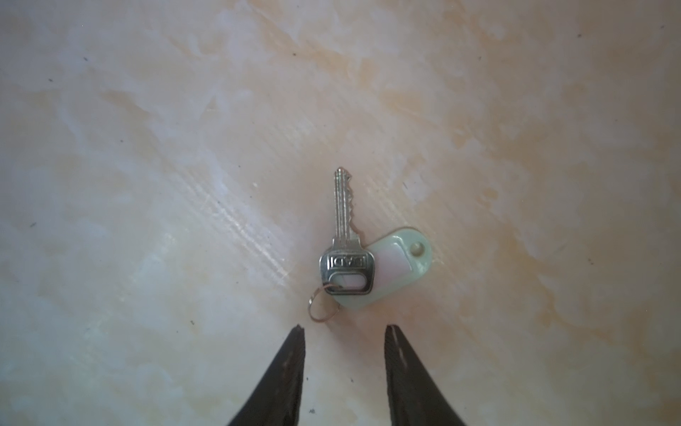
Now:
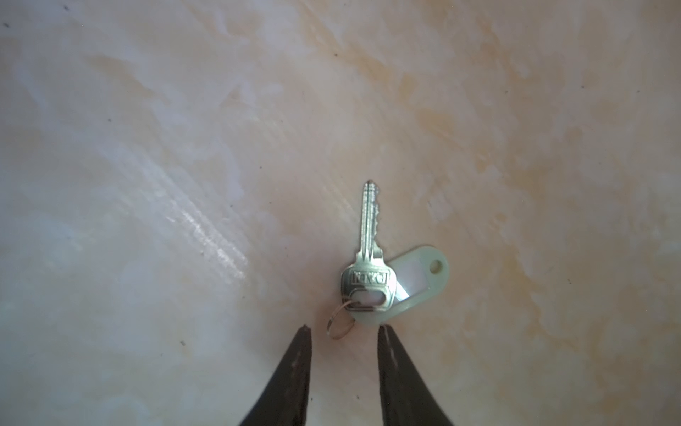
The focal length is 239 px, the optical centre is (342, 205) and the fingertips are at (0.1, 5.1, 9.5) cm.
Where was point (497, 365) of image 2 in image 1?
[505, 355]
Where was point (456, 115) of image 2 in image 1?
[424, 91]
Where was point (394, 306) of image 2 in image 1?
[376, 289]
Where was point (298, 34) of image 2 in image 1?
[259, 42]
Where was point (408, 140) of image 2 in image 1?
[374, 124]
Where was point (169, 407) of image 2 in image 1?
[188, 376]
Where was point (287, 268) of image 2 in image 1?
[271, 255]
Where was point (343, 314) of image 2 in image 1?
[326, 298]
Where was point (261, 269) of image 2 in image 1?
[248, 257]
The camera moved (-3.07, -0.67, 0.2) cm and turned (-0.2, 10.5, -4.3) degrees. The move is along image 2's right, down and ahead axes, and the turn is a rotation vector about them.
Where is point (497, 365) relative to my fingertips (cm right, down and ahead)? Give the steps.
In image 1: (505, 355)
Lens distortion: small
With the camera's turn undone = (505, 355) rotated by (0.2, -10.5, 4.3) degrees = (437, 349)
Parallax in x = 437 - 497 = -60 px
Pixels from centre = 437 - 342 = 95 px
Depth = (focal length * move right - pixels from centre * move ahead) / parallax = (239 * (-3.07) - 95 * 0.2) / (-60) = (-733.73 - 19) / (-60) = -752.73 / (-60) = 12.5 cm
Right of the camera ≈ 8.1 cm
Down from the camera ≈ 7.8 cm
Offset = (right, down, depth) - fingertips = (8.1, 7.8, 12.5) - (0.1, 5.1, 9.5) = (8.0, 2.7, 3.0) cm
Would the fingertips close on that exact spot? no
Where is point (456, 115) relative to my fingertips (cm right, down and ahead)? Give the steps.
In image 1: (424, 91)
Lens distortion: small
With the camera's turn undone = (424, 91) rotated by (0.2, -10.5, 4.3) degrees = (385, 100)
Parallax in x = 385 - 456 = -71 px
Pixels from centre = 385 - 342 = 43 px
Depth = (focal length * move right - pixels from centre * move ahead) / parallax = (239 * (-3.07) - 43 * 0.2) / (-71) = (-733.73 - 8.6) / (-71) = -742.33 / (-71) = 10.5 cm
Right of the camera ≈ 5.0 cm
Down from the camera ≈ -3.7 cm
Offset = (right, down, depth) - fingertips = (5.0, -3.7, 10.5) - (0.1, 5.1, 9.5) = (4.9, -8.8, 1.0) cm
Would the fingertips close on that exact spot? no
